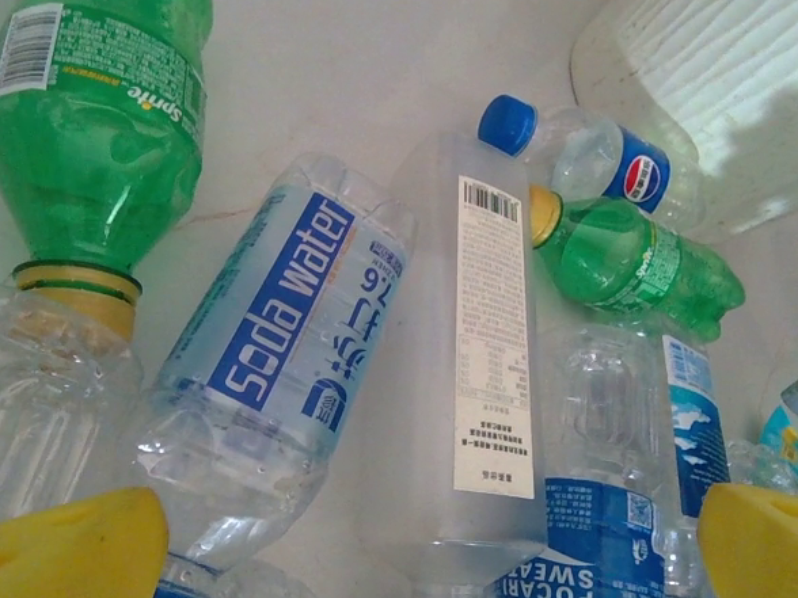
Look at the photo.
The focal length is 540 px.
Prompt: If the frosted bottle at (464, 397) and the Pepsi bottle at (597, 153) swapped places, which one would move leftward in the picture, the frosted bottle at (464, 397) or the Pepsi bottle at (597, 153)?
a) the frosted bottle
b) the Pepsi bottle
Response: b)

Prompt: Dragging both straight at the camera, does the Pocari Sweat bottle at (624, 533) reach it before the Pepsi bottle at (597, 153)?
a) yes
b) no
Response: a)

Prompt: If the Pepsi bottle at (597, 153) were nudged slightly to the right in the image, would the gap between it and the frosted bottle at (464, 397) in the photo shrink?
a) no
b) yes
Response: a)

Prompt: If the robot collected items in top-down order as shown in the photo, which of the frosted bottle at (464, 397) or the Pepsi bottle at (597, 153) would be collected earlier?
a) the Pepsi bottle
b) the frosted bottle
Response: a)

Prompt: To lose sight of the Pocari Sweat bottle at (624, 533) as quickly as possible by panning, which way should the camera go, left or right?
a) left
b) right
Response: a)

